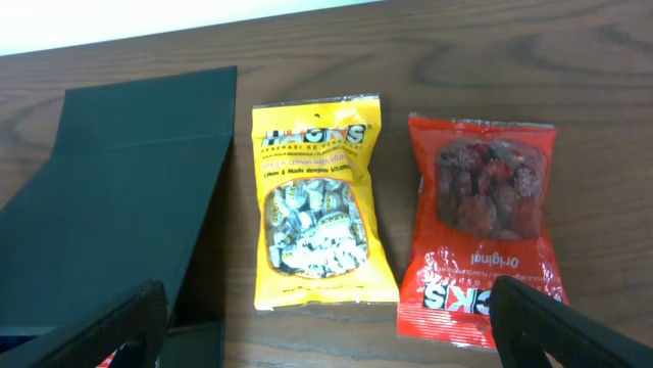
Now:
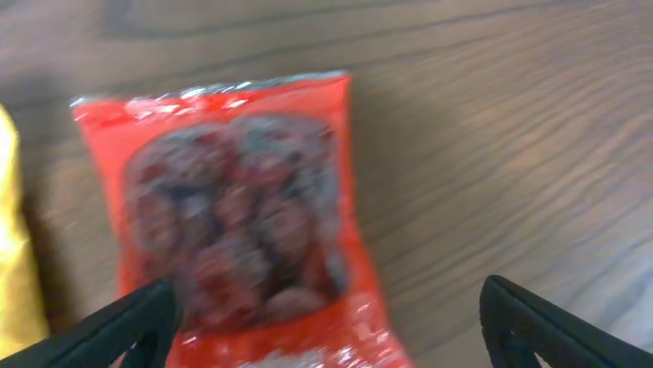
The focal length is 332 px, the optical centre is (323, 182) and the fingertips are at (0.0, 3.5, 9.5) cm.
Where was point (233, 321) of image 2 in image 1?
[478, 233]
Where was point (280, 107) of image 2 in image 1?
[517, 139]
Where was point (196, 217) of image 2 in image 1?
[466, 182]
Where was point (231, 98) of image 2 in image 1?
[491, 128]
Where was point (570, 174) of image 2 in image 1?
out of view
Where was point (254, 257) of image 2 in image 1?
[492, 208]
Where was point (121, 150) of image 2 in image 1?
[433, 143]
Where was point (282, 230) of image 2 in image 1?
[507, 200]
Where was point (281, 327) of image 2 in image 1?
[500, 243]
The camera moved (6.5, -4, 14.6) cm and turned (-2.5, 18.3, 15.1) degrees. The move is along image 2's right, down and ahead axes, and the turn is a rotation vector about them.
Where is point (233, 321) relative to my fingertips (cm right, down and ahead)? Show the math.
In image 1: (478, 233)
Lens distortion: small
With the camera's turn undone = (478, 233) rotated by (2.5, -18.3, -15.1) degrees = (368, 189)
Parallax in x = 368 - 233 = 135 px
Pixels from centre = 368 - 323 = 45 px
Depth = (focal length × move right - pixels from centre × move ahead) / parallax = (332 × 6.5 - 45 × 14.6) / 135 = (2158 - 657) / 135 = 1501 / 135 = 11.1 cm
Right of the camera = (x - centre x) × depth / focal length = (233 - 323) × 11.1 / 332 = -3.0 cm
Down from the camera = (y - centre y) × depth / focal length = (321 - 182) × 11.1 / 332 = 4.6 cm
Offset = (right, down, depth) - fingertips = (-3.0, 4.6, 11.1) - (0.0, 3.5, 9.5) = (-3.0, 1.1, 1.6) cm
Would the fingertips close on that exact spot? maybe
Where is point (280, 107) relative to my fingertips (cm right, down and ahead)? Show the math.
In image 1: (517, 139)
Lens distortion: small
With the camera's turn undone = (517, 139) rotated by (2.5, -18.3, -15.1) degrees = (379, 99)
Parallax in x = 379 - 280 = 99 px
Pixels from centre = 379 - 323 = 56 px
Depth = (focal length × move right - pixels from centre × move ahead) / parallax = (332 × 6.5 - 56 × 14.6) / 99 = (2158 - 817.6) / 99 = 1340.4 / 99 = 13.5 cm
Right of the camera = (x - centre x) × depth / focal length = (280 - 323) × 13.5 / 332 = -1.7 cm
Down from the camera = (y - centre y) × depth / focal length = (107 - 182) × 13.5 / 332 = -3.0 cm
Offset = (right, down, depth) - fingertips = (-1.7, -3.0, 13.5) - (0.0, 3.5, 9.5) = (-1.7, -6.5, 4.0) cm
Would the fingertips close on that exact spot? no
